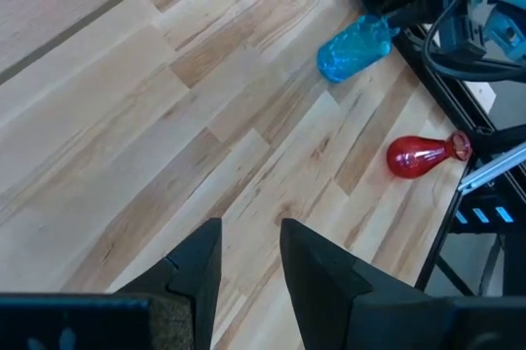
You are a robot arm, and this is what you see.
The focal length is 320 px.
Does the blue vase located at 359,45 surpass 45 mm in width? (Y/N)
Y
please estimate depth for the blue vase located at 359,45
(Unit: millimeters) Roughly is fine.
about 421 mm
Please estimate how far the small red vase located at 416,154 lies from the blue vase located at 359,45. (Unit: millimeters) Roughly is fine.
about 185 mm
